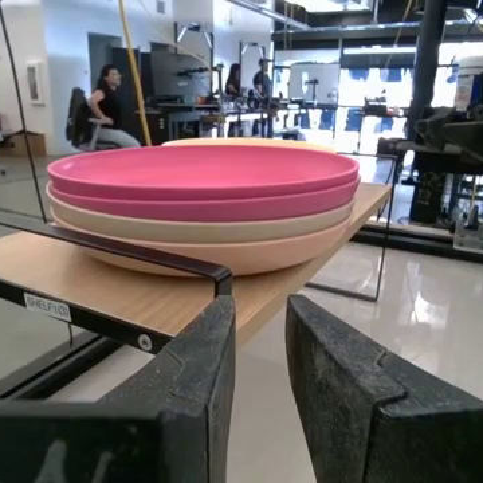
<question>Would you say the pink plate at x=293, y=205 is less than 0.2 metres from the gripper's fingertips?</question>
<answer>yep</answer>
